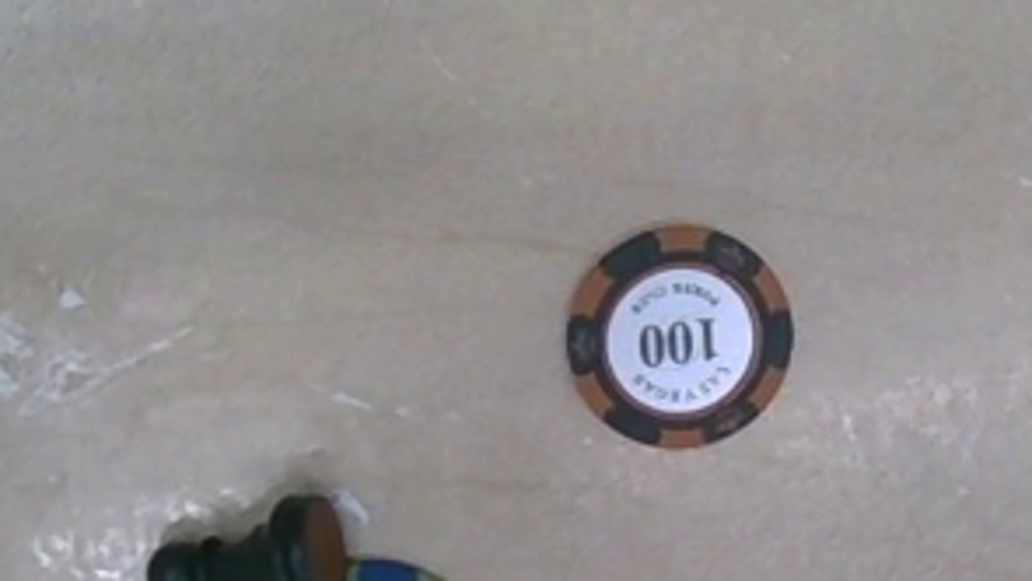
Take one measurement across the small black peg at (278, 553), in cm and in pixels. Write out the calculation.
Actual size ≈ 3.3 cm
Edge pixels: (155, 553), (348, 553)
Size in the image = 348 − 155 = 193 px
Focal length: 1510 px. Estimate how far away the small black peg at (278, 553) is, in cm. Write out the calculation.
Depth = focal length × actual size ÷ size in the image = 1510 × 3.3 ÷ 193 = 25.8 cm
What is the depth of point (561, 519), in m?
0.276
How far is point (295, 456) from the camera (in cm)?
26.5
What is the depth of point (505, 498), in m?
0.273
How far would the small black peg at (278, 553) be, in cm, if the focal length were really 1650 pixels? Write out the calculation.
Depth = focal length × actual size ÷ size in the image = 1650 × 3.3 ÷ 193 = 28.2 cm
